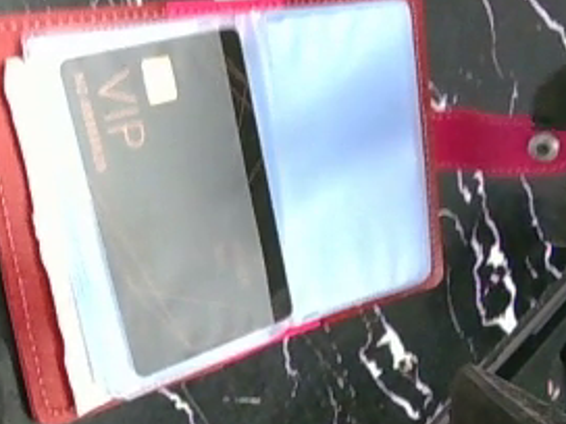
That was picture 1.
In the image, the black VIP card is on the left.
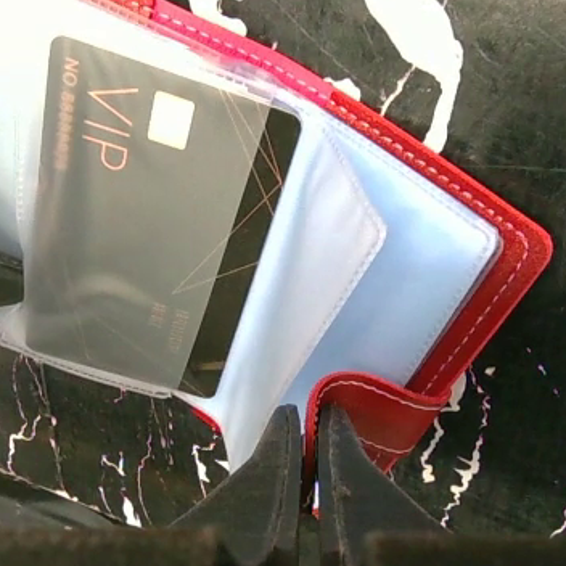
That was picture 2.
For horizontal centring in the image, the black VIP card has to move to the right.
